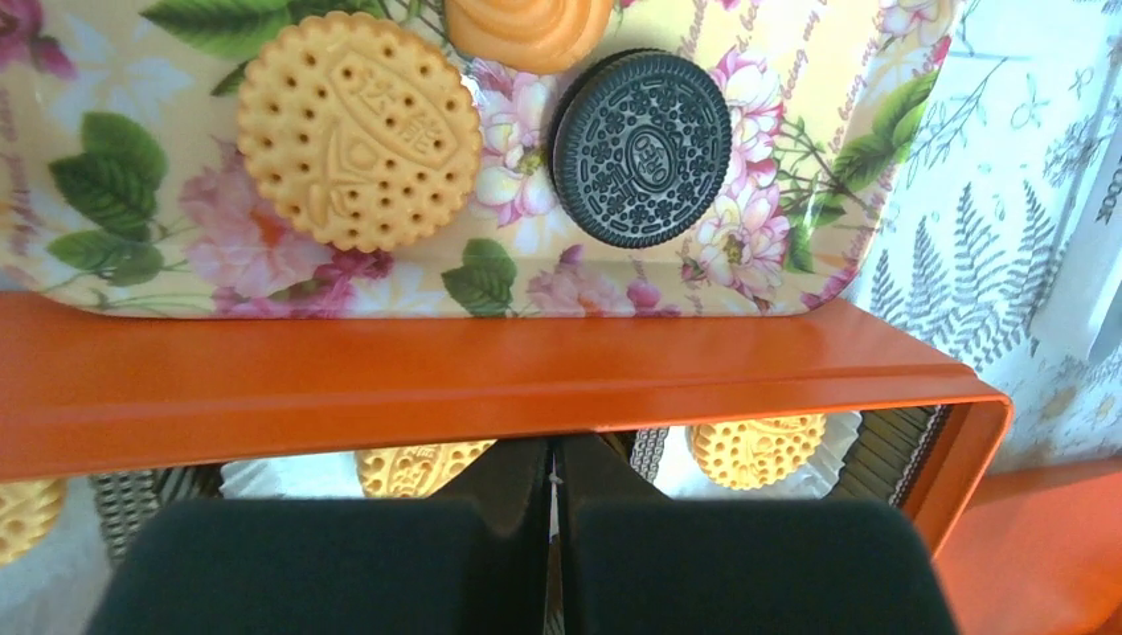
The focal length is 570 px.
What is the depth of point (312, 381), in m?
0.111
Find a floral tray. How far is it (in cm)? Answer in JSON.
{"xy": [142, 232], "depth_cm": 12.1}
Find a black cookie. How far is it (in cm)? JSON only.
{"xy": [641, 131], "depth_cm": 13.3}
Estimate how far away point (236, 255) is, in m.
0.127
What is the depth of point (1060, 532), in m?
0.341
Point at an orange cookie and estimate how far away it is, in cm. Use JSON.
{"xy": [360, 142], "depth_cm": 11.5}
